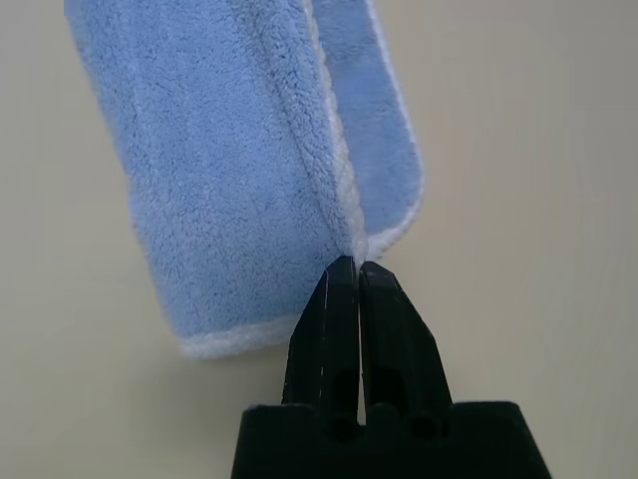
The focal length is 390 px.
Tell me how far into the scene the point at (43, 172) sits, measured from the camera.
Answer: around 144 millimeters
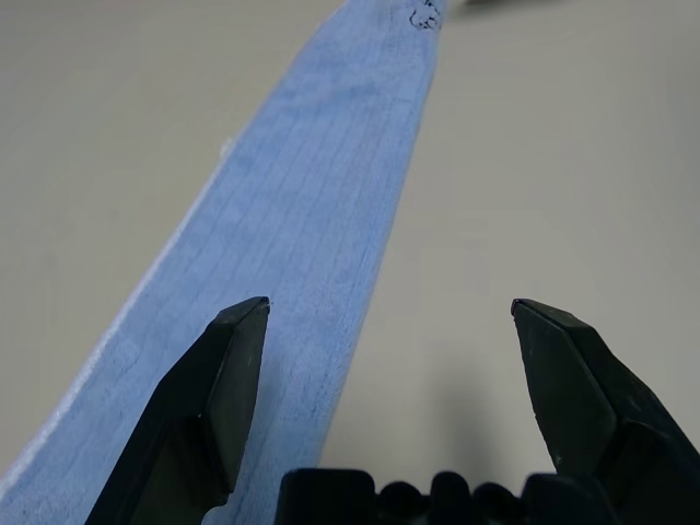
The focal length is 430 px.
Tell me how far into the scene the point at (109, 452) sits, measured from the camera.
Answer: around 182 millimeters
